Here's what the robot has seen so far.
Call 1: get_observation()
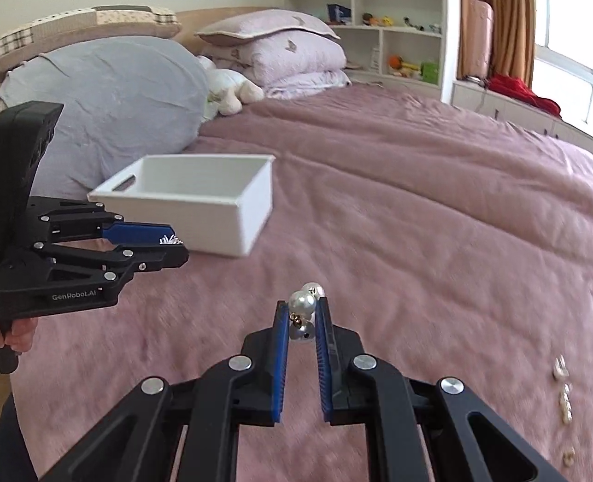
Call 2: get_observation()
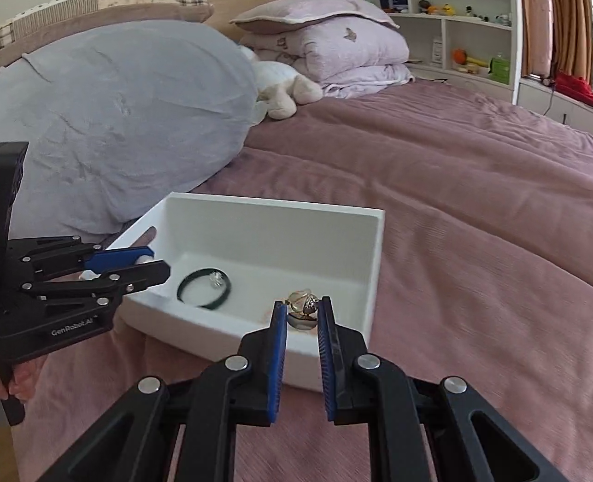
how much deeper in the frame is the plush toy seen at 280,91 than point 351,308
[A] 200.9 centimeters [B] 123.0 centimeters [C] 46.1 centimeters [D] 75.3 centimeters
[C] 46.1 centimeters
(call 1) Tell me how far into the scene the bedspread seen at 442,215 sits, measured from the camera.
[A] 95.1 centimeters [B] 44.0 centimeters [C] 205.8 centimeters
[B] 44.0 centimeters
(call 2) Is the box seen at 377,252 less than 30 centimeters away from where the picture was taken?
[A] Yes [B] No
[A] Yes
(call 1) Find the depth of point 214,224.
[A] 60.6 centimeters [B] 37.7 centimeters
[B] 37.7 centimeters
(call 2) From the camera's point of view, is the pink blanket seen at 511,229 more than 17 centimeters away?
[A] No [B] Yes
[B] Yes
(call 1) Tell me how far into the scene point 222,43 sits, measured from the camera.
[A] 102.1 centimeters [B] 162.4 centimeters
[A] 102.1 centimeters
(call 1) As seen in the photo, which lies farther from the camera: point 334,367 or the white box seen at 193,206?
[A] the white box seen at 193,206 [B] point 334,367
[A] the white box seen at 193,206
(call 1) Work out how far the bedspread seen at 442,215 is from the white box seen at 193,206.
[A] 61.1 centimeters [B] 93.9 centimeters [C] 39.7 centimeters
[C] 39.7 centimeters
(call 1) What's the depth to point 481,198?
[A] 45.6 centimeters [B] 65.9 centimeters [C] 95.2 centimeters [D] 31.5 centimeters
[A] 45.6 centimeters
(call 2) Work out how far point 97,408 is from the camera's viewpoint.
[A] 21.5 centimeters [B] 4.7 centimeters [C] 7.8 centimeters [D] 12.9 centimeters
[A] 21.5 centimeters
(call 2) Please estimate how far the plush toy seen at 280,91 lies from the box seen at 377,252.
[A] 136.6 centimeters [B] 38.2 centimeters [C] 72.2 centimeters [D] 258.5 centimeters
[C] 72.2 centimeters
